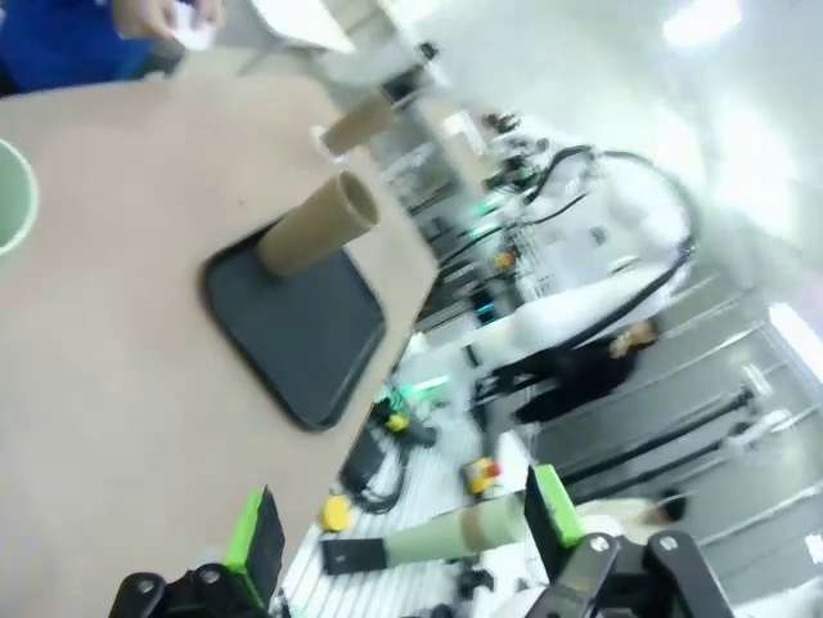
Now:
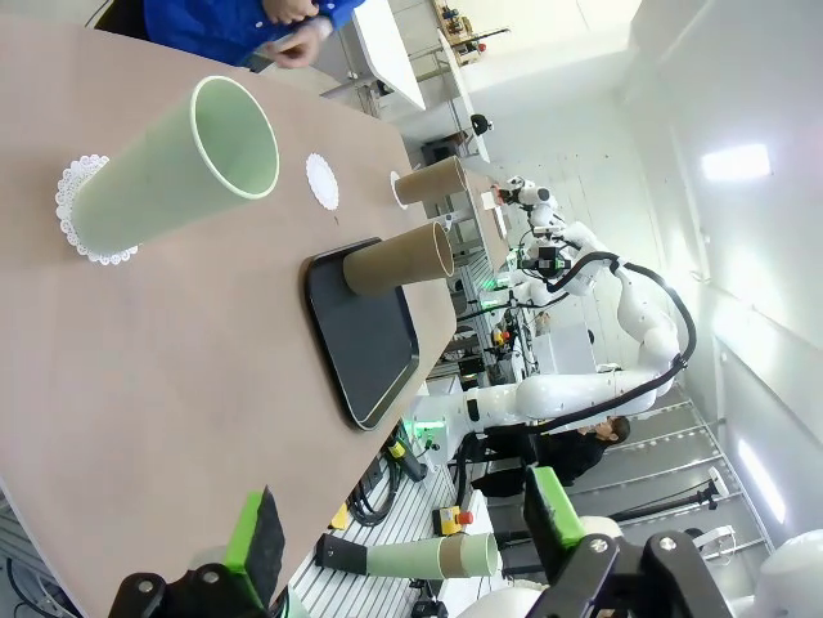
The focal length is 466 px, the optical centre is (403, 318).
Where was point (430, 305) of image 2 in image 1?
[397, 256]
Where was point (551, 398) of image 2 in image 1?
[553, 324]
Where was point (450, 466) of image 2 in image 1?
[474, 413]
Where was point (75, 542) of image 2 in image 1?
out of view
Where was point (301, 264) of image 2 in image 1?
[198, 269]
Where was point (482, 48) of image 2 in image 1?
out of view
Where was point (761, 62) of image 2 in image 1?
out of view
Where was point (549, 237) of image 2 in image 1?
[512, 146]
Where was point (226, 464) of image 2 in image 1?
[145, 527]
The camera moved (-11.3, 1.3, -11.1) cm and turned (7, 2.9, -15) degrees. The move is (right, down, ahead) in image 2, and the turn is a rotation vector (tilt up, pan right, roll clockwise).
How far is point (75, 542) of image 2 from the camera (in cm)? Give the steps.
In image 1: out of view, so can't triangulate
Depth ≈ 23.7 cm
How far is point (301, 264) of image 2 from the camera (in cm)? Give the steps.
In image 1: (198, 269)
Lens distortion: too large to triangulate
Depth ≈ 61.3 cm
